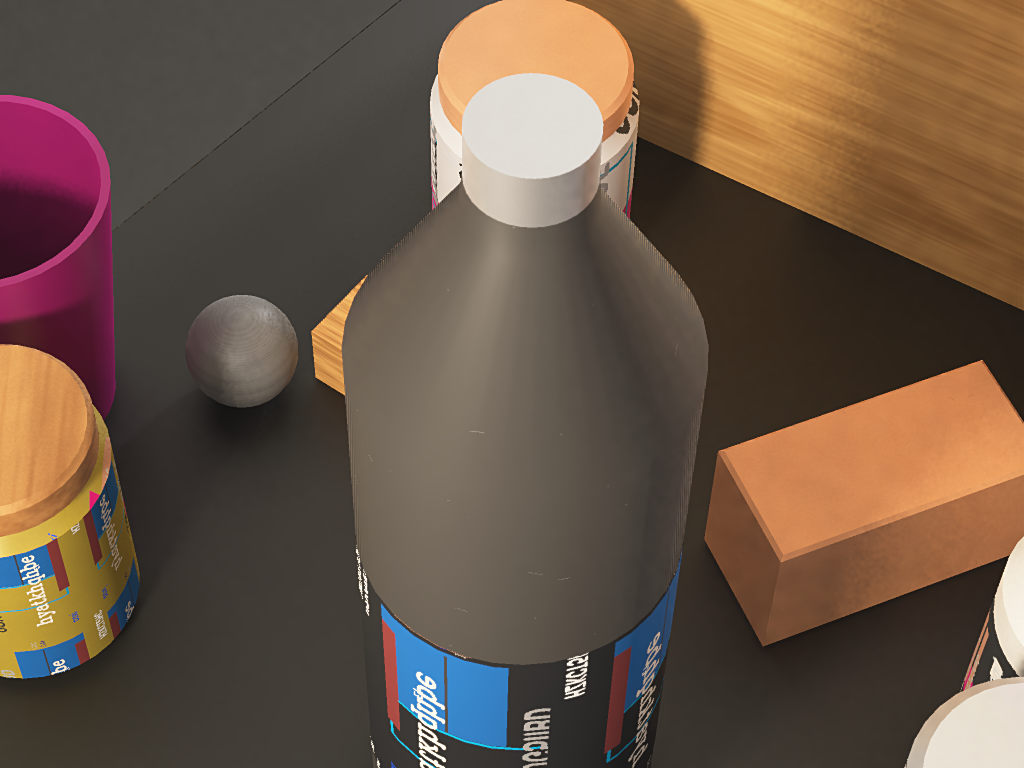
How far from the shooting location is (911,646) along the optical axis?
768 millimetres

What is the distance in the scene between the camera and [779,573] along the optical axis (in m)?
0.73

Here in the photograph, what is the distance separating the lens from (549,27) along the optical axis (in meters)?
0.80

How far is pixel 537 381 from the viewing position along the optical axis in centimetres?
51.0

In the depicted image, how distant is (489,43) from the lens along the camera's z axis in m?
0.79

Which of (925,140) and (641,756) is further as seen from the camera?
(925,140)

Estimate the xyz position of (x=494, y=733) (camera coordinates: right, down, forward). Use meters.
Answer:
(-0.005, 0.094, 0.618)

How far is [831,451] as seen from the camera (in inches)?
29.32

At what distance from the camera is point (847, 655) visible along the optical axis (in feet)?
2.51

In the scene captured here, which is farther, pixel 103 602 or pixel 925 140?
pixel 925 140

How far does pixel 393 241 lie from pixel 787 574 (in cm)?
22.2

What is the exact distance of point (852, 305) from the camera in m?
0.85

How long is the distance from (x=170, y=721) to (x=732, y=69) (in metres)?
0.31

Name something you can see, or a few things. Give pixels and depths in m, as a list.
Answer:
- bottle [521, 455]: 0.518 m

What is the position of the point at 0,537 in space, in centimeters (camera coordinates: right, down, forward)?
(-15.4, 4.6, 68.7)

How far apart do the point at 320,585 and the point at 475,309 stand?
0.29m

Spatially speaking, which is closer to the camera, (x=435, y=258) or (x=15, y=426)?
(x=435, y=258)

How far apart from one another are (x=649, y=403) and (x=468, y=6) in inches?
17.60
